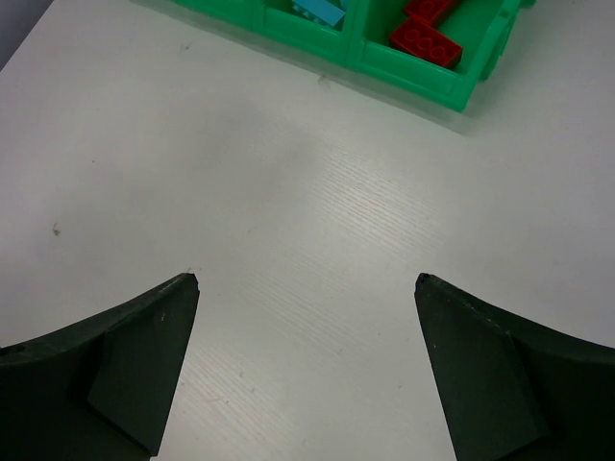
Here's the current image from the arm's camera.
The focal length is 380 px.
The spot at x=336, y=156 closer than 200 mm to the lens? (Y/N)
N
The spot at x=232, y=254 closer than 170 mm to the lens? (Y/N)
N
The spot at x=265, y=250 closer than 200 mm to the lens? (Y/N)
N
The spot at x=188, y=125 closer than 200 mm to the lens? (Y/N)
N
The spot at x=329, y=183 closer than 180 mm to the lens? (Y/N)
N
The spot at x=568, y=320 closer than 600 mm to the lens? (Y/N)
Y
